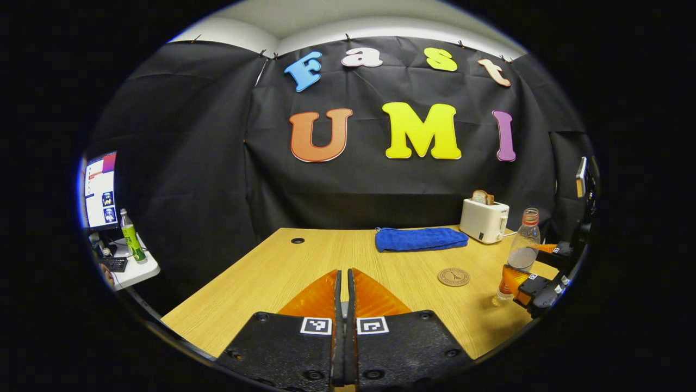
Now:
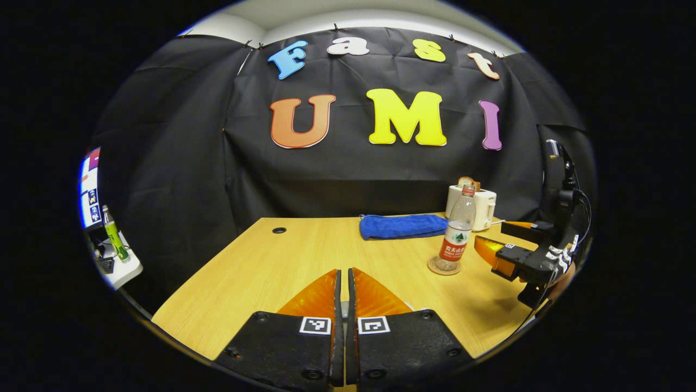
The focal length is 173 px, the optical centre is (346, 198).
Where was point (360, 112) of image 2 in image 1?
[377, 126]
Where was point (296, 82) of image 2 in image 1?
[313, 95]
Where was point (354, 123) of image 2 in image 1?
[371, 137]
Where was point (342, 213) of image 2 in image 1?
[358, 225]
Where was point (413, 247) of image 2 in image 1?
[425, 260]
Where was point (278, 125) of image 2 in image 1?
[297, 139]
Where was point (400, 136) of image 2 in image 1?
[416, 150]
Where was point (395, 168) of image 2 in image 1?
[410, 182]
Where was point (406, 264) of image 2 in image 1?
[418, 275]
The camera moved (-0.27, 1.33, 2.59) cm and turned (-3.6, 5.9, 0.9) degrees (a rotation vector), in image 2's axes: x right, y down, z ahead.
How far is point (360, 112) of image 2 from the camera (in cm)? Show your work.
Match in image 1: (377, 126)
Lens distortion: too large to triangulate
Depth ~ 64.7 cm
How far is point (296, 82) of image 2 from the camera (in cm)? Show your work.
Match in image 1: (313, 95)
Lens distortion: too large to triangulate
Depth ~ 65.7 cm
